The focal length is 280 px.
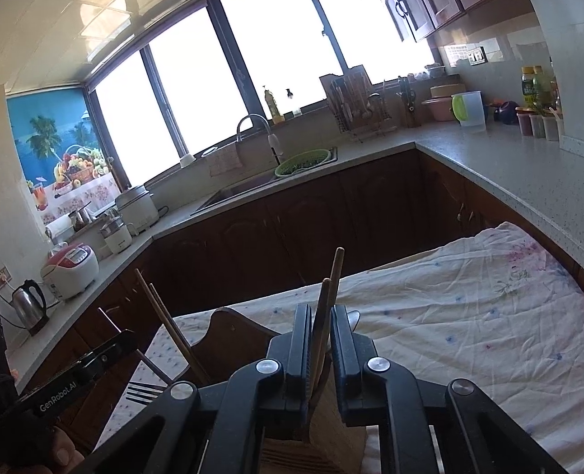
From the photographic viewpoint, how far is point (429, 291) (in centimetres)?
37.5

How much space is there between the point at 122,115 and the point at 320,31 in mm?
1741

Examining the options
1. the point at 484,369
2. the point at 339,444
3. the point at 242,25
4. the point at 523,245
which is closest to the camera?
the point at 339,444

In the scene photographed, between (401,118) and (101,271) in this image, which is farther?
(401,118)

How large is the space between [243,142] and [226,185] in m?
0.32

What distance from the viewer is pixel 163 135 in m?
1.97

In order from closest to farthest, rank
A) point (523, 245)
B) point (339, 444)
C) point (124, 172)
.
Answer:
point (339, 444) < point (523, 245) < point (124, 172)

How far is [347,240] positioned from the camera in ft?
4.31

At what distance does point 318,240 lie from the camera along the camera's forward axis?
1335mm

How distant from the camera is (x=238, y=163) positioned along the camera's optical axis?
1769 mm

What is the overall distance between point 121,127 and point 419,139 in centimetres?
230.3

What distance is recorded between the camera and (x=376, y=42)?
146.5cm

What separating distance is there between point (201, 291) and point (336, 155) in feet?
3.56

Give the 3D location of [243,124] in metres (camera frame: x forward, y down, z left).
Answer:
(1.775, -0.764, 0.339)

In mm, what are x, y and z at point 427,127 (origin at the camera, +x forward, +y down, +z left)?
(1227, -566, -684)

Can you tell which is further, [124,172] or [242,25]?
[124,172]

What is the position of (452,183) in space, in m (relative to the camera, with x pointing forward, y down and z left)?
(0.757, -0.171, -0.500)

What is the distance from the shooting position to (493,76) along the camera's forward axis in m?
0.93

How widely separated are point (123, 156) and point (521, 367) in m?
2.71

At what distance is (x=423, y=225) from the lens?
121.5cm

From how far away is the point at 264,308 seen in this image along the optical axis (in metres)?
0.50

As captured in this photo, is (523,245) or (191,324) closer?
(523,245)

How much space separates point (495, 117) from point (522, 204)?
0.92 m
